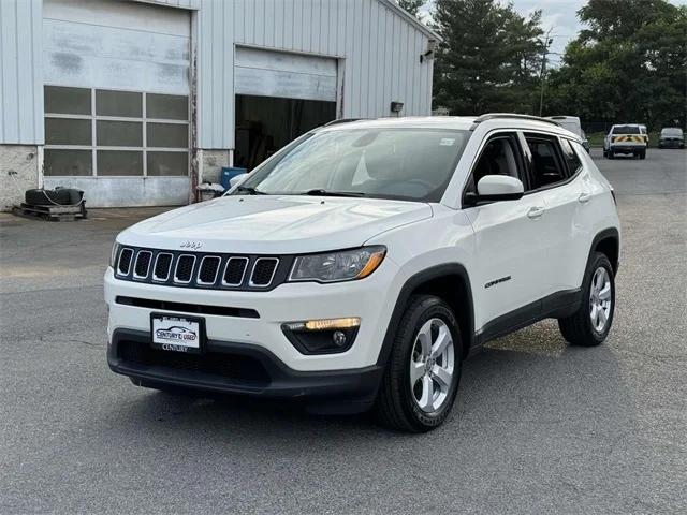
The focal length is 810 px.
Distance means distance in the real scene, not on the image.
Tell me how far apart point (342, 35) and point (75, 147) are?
769 centimetres

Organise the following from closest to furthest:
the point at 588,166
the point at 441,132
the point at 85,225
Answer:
the point at 441,132, the point at 588,166, the point at 85,225

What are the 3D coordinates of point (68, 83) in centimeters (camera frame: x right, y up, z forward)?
(-583, 370, 1725)

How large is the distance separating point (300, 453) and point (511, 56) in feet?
196

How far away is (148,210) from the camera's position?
18.4m

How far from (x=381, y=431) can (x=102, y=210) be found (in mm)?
14499

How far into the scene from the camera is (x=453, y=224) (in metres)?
4.76

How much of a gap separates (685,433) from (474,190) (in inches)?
74.4

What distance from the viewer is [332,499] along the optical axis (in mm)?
3701

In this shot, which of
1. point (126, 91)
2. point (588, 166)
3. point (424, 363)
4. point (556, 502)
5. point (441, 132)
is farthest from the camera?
point (126, 91)

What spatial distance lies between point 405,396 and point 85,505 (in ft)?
5.52

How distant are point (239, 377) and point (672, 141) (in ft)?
197

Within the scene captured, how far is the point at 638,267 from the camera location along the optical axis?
11055 millimetres

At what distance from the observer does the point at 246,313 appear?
3959 mm

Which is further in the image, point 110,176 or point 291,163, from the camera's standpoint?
point 110,176

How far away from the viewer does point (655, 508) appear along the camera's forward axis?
3.69 m

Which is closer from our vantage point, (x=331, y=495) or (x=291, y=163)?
(x=331, y=495)

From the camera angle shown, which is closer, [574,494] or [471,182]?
[574,494]

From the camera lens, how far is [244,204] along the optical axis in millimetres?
5008

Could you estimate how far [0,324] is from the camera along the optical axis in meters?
7.16

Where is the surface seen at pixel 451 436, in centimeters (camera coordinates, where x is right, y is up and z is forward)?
(60, -100, 455)

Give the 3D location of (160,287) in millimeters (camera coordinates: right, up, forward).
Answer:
(-935, -151, 4160)

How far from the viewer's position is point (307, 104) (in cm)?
2267
